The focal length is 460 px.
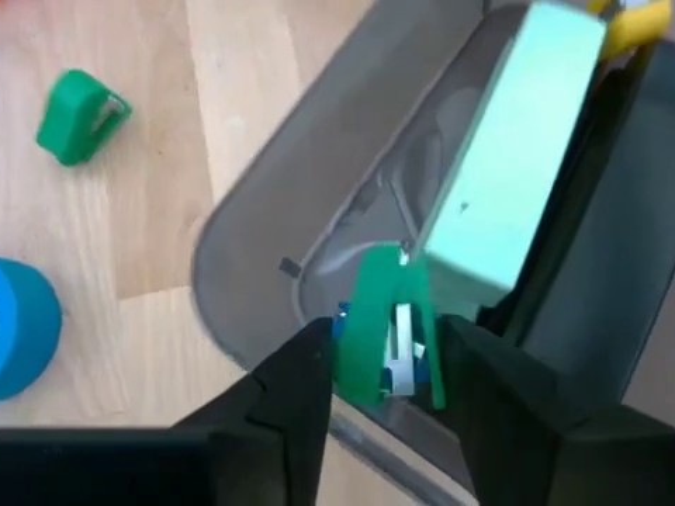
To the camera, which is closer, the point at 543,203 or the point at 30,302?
the point at 543,203

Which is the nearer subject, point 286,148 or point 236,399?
point 236,399

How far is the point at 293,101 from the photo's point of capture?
209 millimetres

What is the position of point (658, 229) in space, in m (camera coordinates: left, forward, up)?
(-0.091, 0.127, 0.007)

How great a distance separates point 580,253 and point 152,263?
6.48 inches

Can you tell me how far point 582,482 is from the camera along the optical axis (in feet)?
0.172

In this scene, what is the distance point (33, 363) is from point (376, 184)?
158 millimetres

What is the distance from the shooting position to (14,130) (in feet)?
0.709

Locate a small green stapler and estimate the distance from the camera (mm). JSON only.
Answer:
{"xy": [380, 338], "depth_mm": 103}

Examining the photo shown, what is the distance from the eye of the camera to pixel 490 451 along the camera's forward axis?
77mm

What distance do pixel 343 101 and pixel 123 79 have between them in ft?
0.350

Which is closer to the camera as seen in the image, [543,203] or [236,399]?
[236,399]

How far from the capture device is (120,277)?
19.8 centimetres

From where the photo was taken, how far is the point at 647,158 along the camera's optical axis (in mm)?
136

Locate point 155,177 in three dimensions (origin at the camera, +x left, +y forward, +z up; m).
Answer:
(0.082, 0.206, 0.034)

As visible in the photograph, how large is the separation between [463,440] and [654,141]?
11.3 centimetres

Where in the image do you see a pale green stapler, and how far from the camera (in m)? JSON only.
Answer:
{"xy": [506, 155], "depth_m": 0.137}

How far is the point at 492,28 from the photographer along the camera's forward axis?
206mm

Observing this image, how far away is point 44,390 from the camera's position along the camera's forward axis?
19.0 cm
